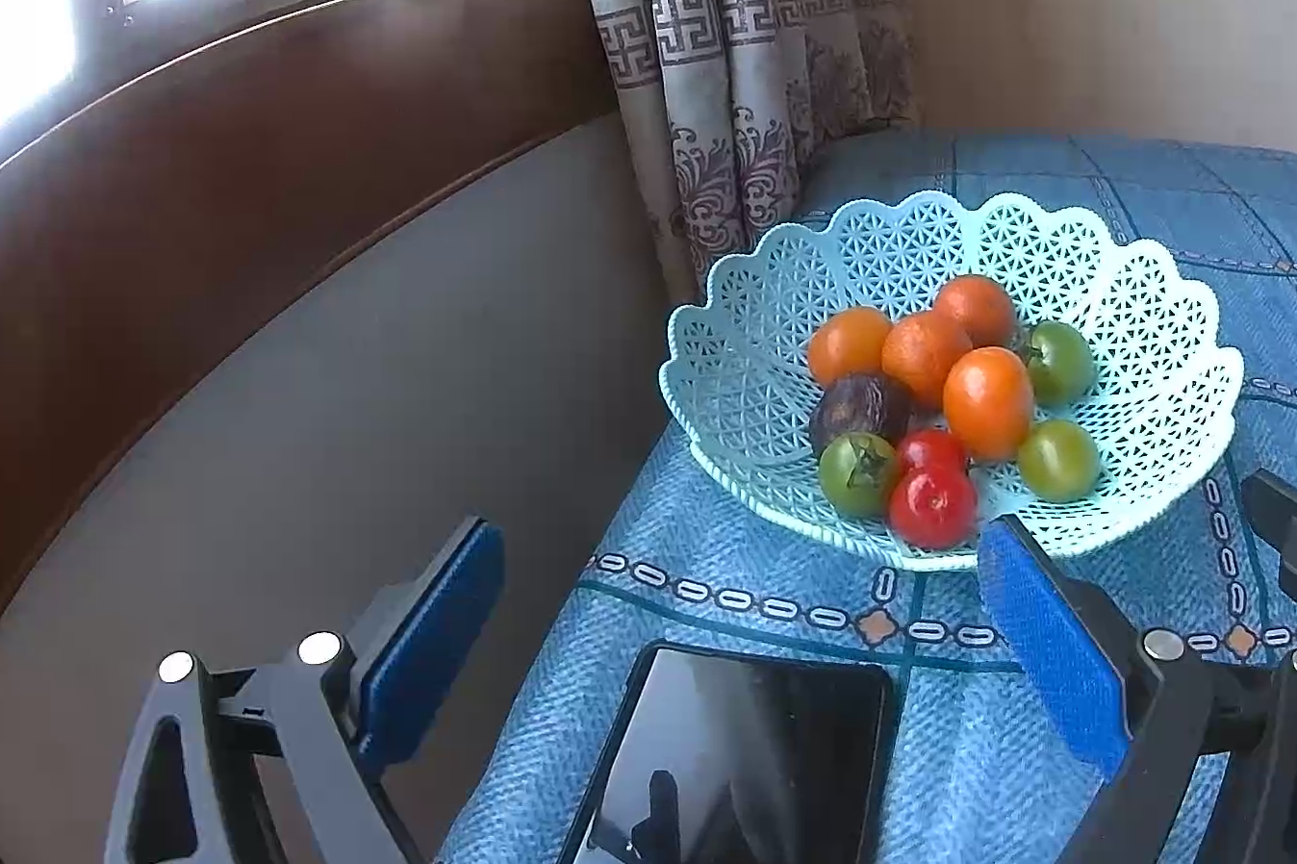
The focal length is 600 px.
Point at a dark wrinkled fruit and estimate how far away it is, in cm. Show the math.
Pixel: (863, 401)
Edge pixels: (810, 418), (911, 404)
Span in the image = sqrt((911 - 810)^2 + (418 - 404)^2) = 102 px
Actual span ≈ 3.9 cm
Distance from the camera = focal length * actual span / span in the image = 600 * 3.9 / 102 = 22.9 cm
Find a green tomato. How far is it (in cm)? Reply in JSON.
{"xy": [1060, 463], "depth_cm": 17.3}
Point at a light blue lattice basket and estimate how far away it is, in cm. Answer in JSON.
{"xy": [734, 380], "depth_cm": 24.1}
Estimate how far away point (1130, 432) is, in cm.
18.9
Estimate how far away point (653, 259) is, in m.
0.42
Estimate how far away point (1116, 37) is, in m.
0.86
